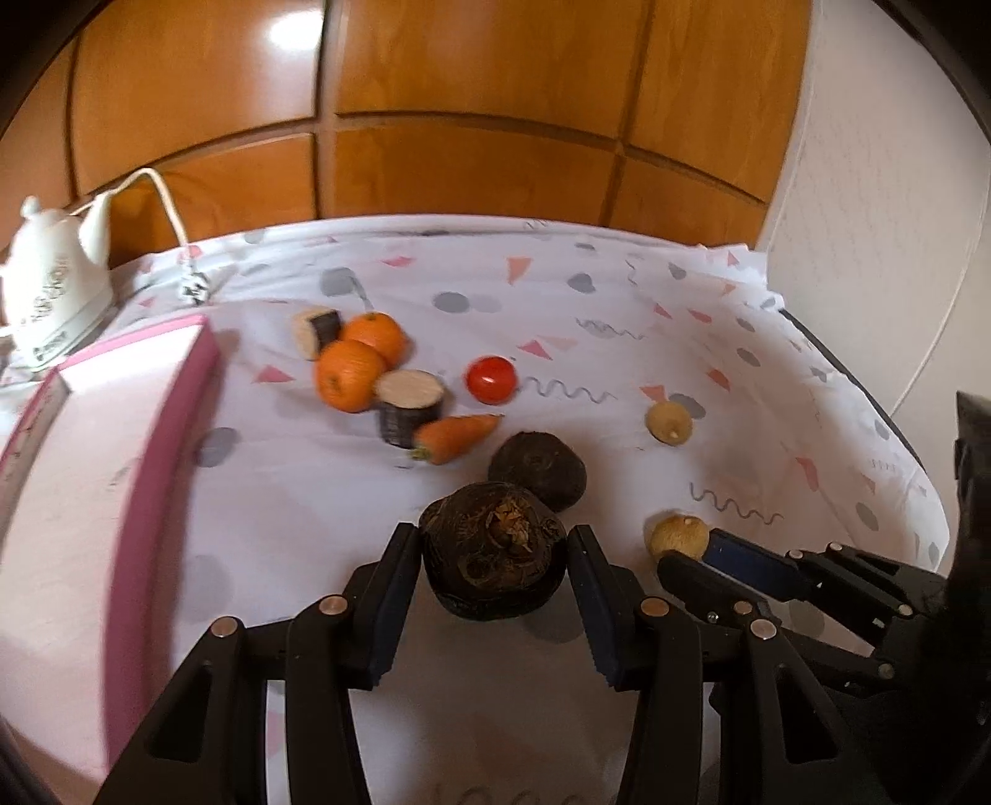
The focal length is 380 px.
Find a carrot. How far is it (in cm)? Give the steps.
Position in the image: (455, 436)
Edges: (453, 416), (466, 454)
Apparent size = sqrt((466 - 453)**2 + (454 - 416)**2) = 40 px
True size ~ 1.9 cm
Depth = focal length * true size / apparent size = 380 * 1.9 / 40 = 18.1 cm
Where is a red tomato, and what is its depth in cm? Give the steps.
Position in the image: (490, 379)
Edges: (480, 357), (503, 403)
Apparent size = sqrt((503 - 480)**2 + (403 - 357)**2) = 51 px
True size ~ 3.0 cm
Depth = focal length * true size / apparent size = 380 * 3.0 / 51 = 22.4 cm
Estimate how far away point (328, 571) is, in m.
0.13
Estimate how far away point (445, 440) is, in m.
0.17
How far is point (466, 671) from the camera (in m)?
0.12
